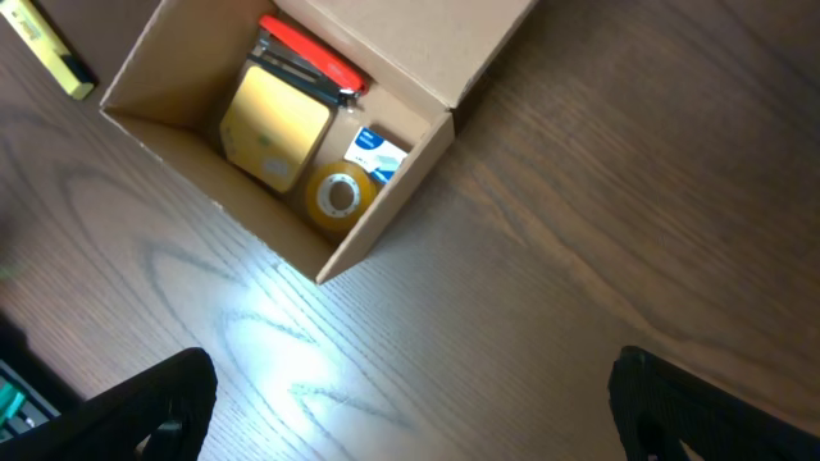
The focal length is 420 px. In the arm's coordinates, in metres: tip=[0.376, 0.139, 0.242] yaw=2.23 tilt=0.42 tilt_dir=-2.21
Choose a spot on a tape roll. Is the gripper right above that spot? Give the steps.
Tape roll: at (342, 174)
Where the gripper would land: (443, 264)
Offset right in the image ≈ -0.081 m
Offset up in the image ≈ 0.073 m
Image right, in the arm's axes = (cos(yaw), sin(yaw)) = (cos(2.23), sin(2.23)) = (-0.612, 0.790)
Image up, in the arm's axes = (-sin(yaw), cos(yaw)) = (-0.790, -0.612)
Move = offset right × image right + offset up × image up = -0.081 × (-0.612, 0.790) + 0.073 × (-0.790, -0.612) = (-0.008, -0.109) m
Goal = tip + move = (0.376, 0.139) + (-0.008, -0.109) = (0.368, 0.030) m
Distance to move = √((-0.008)² + (-0.109)²) = 0.109 m
Lined up (within 0.02 m)? 0.109 ≥ 0.02, so no
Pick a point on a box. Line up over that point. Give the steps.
Box: at (423, 44)
Where the gripper would land: (443, 264)
Offset right in the image ≈ -0.010 m
Offset up in the image ≈ 0.138 m
Image right, in the arm's axes = (cos(yaw), sin(yaw)) = (cos(2.23), sin(2.23)) = (-0.612, 0.790)
Image up, in the arm's axes = (-sin(yaw), cos(yaw)) = (-0.790, -0.612)
Move = offset right × image right + offset up × image up = -0.010 × (-0.612, 0.790) + 0.138 × (-0.790, -0.612) = (-0.103, -0.092) m
Goal = tip + move = (0.376, 0.139) + (-0.103, -0.092) = (0.273, 0.047) m
Distance to move = √((-0.103)² + (-0.092)²) = 0.138 m
Already lined up (within 0.02 m)? 0.138 ≥ 0.02, so no
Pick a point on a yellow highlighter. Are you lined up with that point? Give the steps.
Yellow highlighter: at (64, 71)
Where the gripper would land: (443, 264)
Offset right in the image ≈ -0.337 m
Offset up in the image ≈ 0.168 m
Image right, in the arm's axes = (cos(yaw), sin(yaw)) = (cos(2.23), sin(2.23)) = (-0.612, 0.790)
Image up, in the arm's axes = (-sin(yaw), cos(yaw)) = (-0.790, -0.612)
Move = offset right × image right + offset up × image up = -0.337 × (-0.612, 0.790) + 0.168 × (-0.790, -0.612) = (0.074, -0.369) m
Goal = tip + move = (0.376, 0.139) + (0.074, -0.369) = (0.450, -0.230) m
Distance to move = √(0.074² + (-0.369)²) = 0.376 m
Lined up (within 0.02 m)? 0.376 ≥ 0.02, so no
